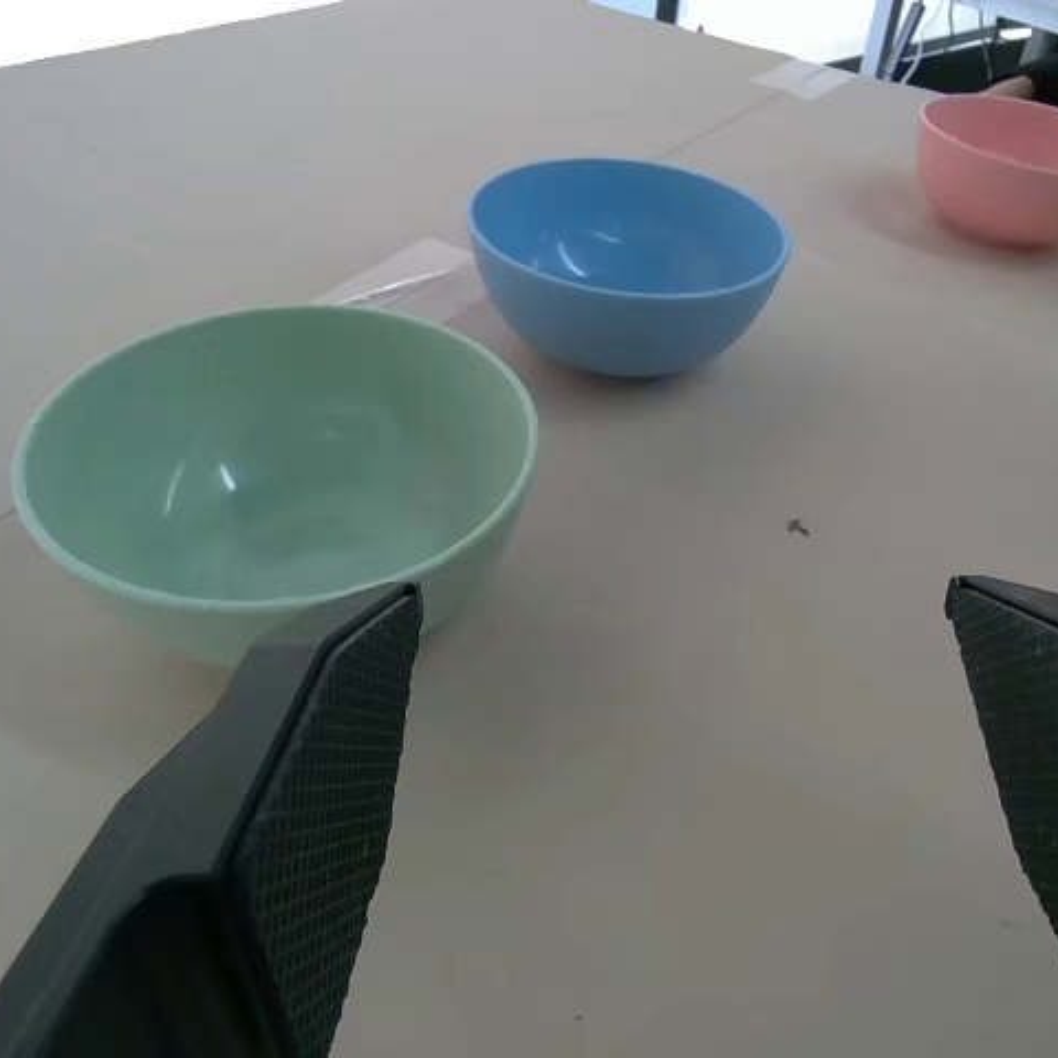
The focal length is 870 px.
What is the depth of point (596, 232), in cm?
41.2
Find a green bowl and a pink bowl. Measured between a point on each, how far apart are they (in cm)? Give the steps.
Green bowl: pixel (247, 468), depth ≈ 27.5 cm
Pink bowl: pixel (1012, 170), depth ≈ 44.5 cm
Offset in the image plane ≈ 36.5 cm
Depth offset = 44.5 − 27.5 = 17.0 cm
Straight-line distance = √(offset in the image plane² + depth offset²) = √(36.5² + 17.0²) = 40.3 cm
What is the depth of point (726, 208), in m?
0.379
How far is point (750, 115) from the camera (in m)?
0.649
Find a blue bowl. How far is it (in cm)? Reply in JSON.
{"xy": [631, 270], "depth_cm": 40.2}
